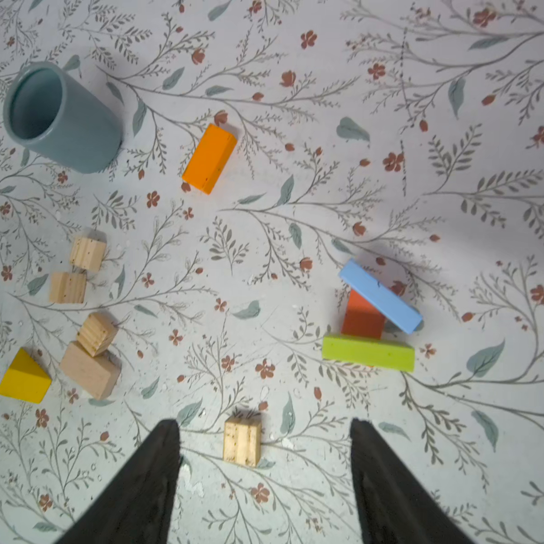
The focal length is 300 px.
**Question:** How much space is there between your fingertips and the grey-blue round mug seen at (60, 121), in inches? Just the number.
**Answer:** 11.8

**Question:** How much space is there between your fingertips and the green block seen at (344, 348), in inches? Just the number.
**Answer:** 5.1

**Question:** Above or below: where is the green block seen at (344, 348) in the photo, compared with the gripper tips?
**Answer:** above

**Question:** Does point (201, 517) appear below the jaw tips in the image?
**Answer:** yes

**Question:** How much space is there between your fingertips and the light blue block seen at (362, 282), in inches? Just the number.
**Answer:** 5.7

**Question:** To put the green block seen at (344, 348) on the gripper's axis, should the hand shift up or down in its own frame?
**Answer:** down

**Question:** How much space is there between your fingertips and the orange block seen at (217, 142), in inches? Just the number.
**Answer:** 10.1

